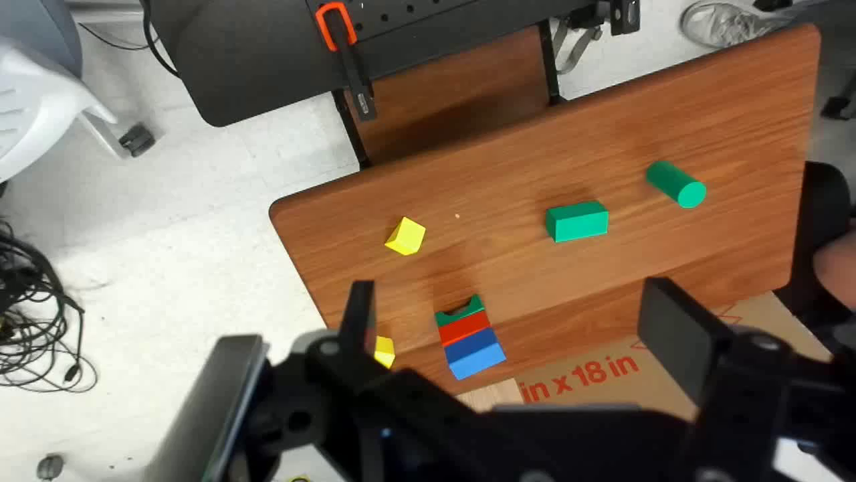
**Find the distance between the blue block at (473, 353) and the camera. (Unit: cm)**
55.6

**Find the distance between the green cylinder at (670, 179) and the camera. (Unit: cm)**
52.7

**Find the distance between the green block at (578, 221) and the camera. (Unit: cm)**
54.2

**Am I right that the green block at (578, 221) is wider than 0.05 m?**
no

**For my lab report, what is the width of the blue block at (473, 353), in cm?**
4.0

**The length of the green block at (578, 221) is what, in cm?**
6.8

